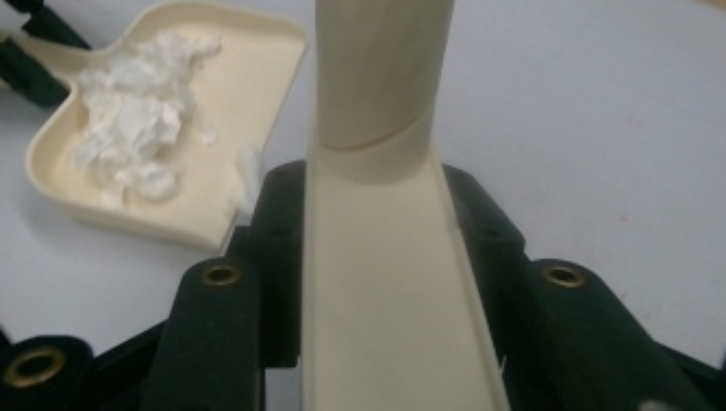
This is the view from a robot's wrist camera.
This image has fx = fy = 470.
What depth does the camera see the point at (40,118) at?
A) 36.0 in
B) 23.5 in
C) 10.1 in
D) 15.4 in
C
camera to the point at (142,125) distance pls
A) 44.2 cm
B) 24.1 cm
B
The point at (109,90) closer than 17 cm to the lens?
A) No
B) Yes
A
